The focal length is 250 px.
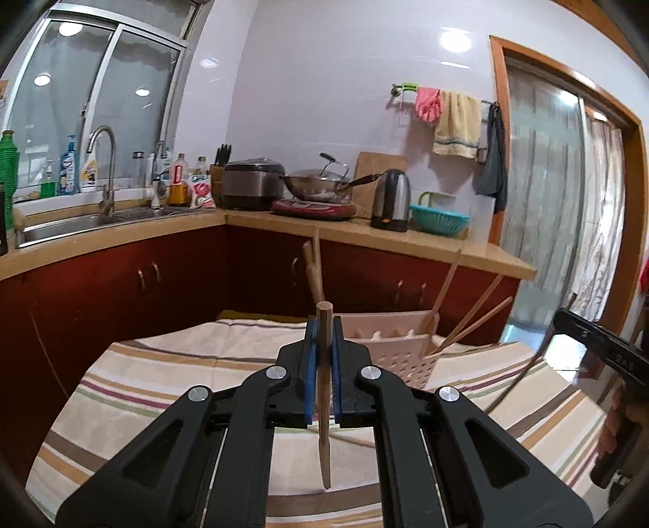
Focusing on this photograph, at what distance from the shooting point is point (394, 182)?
82.4 centimetres

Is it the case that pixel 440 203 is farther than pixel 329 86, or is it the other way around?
pixel 329 86

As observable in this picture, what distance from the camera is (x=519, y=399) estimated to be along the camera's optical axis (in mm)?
318

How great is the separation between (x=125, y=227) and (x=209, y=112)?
45.99 inches

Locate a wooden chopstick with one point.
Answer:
(323, 390)

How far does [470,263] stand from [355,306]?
39.8 centimetres

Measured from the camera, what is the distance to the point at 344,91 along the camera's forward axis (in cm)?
117.4

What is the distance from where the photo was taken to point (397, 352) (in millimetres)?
288

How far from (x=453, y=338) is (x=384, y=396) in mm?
306

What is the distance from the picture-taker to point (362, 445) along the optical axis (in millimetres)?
265

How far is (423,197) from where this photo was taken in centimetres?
101.0

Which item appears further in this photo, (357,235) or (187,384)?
(357,235)

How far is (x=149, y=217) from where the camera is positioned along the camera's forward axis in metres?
0.671

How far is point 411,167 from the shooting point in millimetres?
1166

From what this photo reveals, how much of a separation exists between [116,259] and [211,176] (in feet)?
2.567

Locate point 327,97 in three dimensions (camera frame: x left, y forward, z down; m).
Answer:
(-0.015, 1.215, -0.949)

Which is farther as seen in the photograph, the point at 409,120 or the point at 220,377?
the point at 409,120

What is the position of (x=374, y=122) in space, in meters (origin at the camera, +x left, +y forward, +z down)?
(-0.265, 1.170, -0.750)
